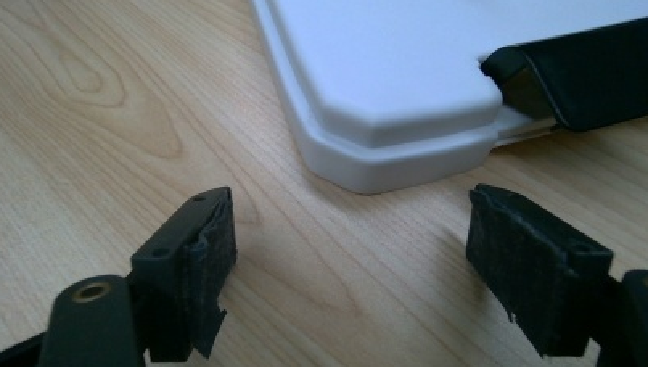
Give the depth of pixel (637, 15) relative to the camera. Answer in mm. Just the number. 118
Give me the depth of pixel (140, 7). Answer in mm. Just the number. 166
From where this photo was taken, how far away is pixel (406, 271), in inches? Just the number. 4.2
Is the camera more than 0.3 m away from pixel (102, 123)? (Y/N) N
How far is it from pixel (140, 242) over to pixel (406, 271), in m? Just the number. 0.083
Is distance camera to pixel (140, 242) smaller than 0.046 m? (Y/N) N
